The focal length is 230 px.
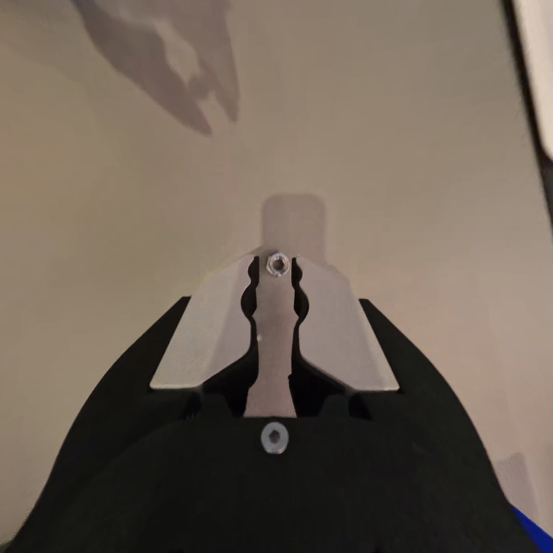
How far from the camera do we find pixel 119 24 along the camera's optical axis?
168mm

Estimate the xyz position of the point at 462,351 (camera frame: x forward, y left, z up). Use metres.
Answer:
(0.189, -0.151, -0.061)

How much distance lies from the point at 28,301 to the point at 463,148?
1.148 feet

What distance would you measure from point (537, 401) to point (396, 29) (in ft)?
1.053

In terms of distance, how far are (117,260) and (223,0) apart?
0.682 feet

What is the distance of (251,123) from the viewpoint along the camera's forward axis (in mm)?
175

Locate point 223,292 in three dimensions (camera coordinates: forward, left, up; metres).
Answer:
(0.097, 0.022, -0.007)

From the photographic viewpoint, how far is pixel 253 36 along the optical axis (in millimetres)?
174

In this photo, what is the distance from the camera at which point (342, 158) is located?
180 millimetres

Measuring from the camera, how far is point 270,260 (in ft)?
0.566

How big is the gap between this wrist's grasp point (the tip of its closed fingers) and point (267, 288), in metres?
0.041

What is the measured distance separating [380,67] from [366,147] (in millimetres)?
62

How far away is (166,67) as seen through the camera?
0.171 metres

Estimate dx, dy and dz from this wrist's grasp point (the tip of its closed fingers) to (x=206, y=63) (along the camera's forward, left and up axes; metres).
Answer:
(0.029, 0.051, 0.148)

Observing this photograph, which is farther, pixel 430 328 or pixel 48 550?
pixel 430 328

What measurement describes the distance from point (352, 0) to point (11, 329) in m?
0.352

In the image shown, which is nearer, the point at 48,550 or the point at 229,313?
the point at 48,550

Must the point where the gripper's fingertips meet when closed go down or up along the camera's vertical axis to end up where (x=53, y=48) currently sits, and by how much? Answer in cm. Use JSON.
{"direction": "up", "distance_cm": 15.3}

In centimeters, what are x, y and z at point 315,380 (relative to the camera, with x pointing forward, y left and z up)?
(6.8, -1.1, -3.1)

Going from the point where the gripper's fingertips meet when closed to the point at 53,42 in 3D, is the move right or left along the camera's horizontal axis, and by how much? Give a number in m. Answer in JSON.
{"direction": "left", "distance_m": 0.158}

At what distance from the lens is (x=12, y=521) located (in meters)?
0.171

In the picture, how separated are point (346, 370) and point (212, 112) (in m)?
0.195

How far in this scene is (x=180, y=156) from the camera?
17.3 cm

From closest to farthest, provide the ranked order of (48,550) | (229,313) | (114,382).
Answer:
(48,550) < (114,382) < (229,313)

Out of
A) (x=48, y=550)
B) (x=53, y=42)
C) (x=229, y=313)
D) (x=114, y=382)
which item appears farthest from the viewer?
(x=53, y=42)

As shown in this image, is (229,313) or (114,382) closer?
(114,382)

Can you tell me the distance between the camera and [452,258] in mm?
186
